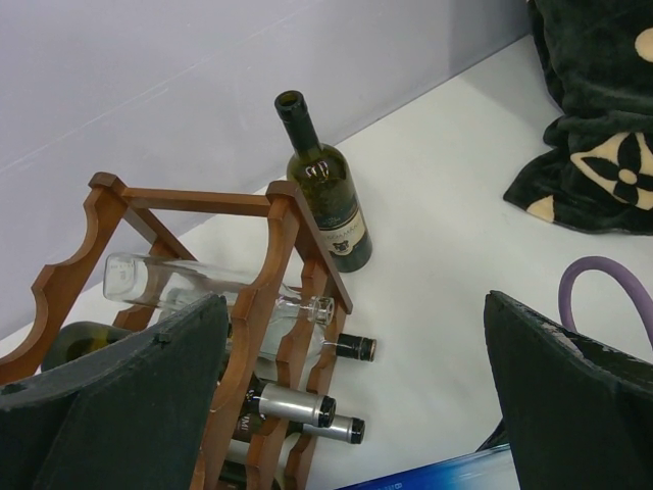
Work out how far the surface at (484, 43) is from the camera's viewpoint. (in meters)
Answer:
0.827 m
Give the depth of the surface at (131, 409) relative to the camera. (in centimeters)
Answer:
8.8 cm
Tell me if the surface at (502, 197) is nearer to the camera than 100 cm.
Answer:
yes
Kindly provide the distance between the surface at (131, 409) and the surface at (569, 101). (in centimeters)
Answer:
70.2 cm
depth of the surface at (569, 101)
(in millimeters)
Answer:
617 mm
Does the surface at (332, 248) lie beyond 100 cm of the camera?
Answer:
no
